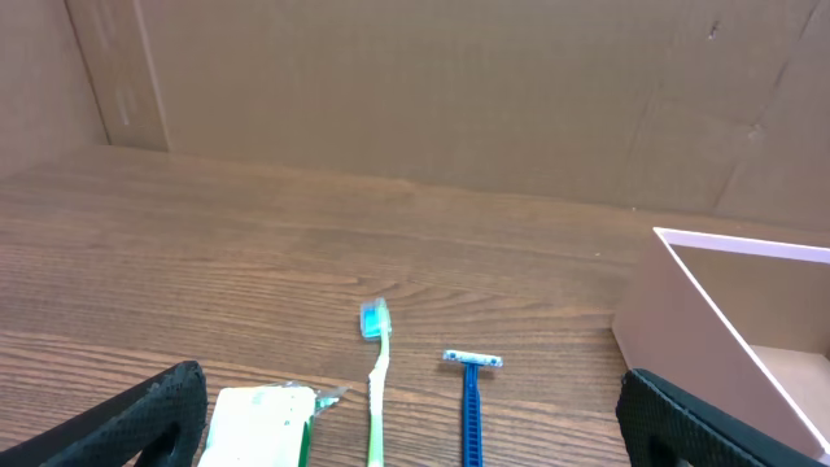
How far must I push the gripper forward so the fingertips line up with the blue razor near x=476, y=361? 16.8 centimetres
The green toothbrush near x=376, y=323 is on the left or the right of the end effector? Left
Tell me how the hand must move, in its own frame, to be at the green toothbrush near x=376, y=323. Left by 3.2 centimetres / down by 14.2 centimetres / forward by 20.4 centimetres
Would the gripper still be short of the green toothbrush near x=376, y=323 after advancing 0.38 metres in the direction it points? No
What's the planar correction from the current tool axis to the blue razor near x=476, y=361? Right by 4.5 centimetres / down by 14.8 centimetres
